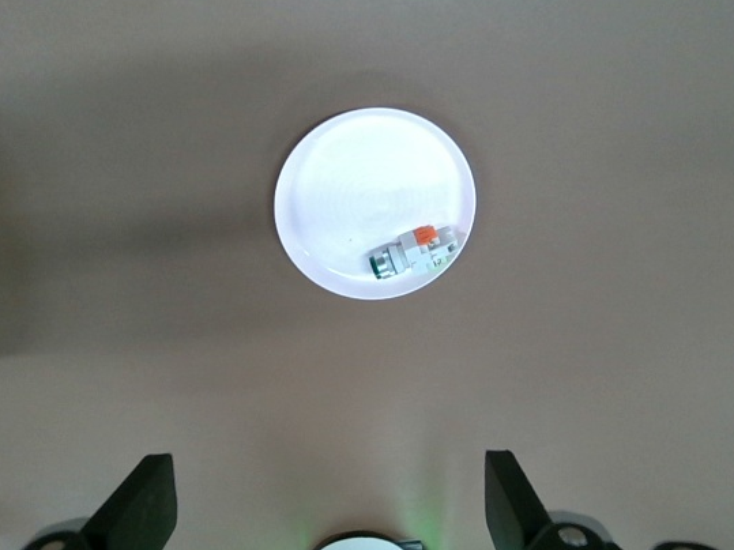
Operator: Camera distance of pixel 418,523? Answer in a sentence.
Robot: The depth is 69.8 cm.
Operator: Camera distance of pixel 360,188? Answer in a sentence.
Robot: The depth is 48.6 cm.
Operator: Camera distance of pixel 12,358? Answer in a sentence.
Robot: The depth is 54.3 cm.
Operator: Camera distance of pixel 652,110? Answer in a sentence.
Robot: The depth is 47.6 cm.
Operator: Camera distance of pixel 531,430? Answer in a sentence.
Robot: The depth is 63.8 cm.
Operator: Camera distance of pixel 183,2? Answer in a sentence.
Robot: The depth is 41.1 cm.
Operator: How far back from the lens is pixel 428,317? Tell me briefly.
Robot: Looks like 55.7 cm.
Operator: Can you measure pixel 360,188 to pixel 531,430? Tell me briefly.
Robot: ~37.1 cm
